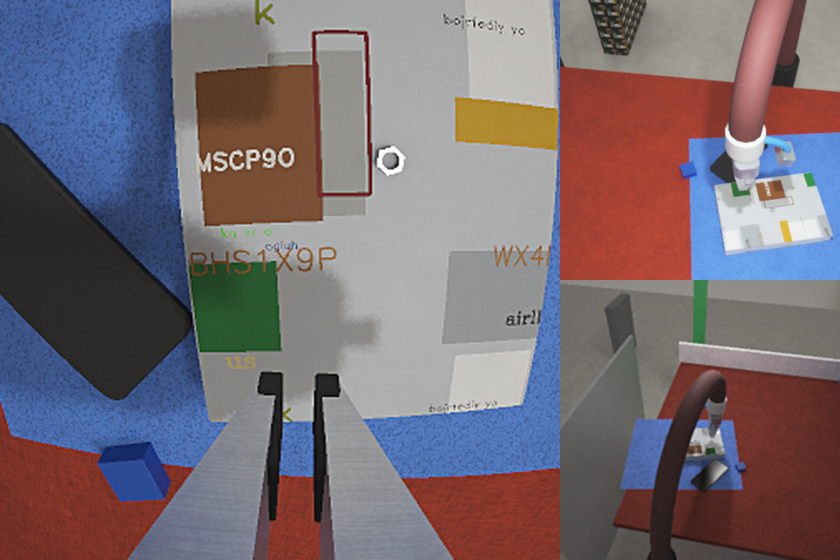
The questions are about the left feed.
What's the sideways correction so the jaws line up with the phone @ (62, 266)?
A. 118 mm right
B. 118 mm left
B.

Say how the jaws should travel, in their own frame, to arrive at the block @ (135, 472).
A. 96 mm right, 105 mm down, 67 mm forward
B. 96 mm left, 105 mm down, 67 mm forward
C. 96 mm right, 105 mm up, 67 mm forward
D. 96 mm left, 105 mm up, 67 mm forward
B.

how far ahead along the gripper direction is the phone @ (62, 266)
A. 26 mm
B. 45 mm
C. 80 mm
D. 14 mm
C.

